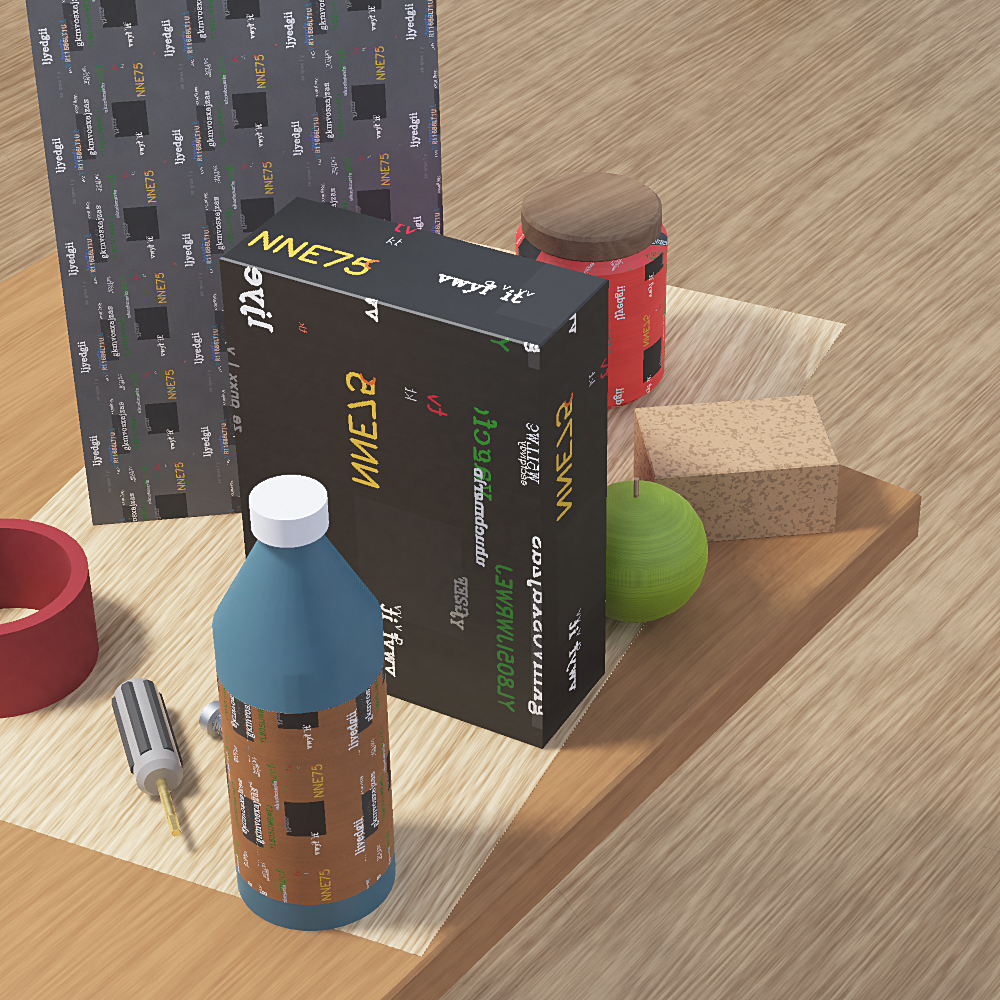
Order the surface at (234, 493) and the surface at (326, 743) by distance to the camera: which is closest?
the surface at (326, 743)

the camera and the bottle at (304, 720) less than 2.5 m apart? True or false?
true

I'd like to know the distance between the bottle at (304, 720) and the screwdriver at (149, 742).
roughly 0.16 m

